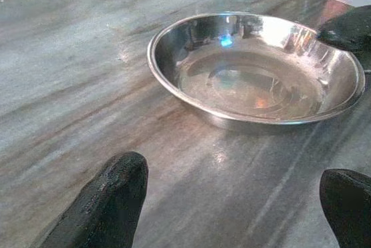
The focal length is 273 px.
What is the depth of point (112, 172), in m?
0.082
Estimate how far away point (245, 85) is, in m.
0.209
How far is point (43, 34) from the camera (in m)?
0.234
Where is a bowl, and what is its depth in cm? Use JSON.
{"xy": [257, 68], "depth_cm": 22.4}
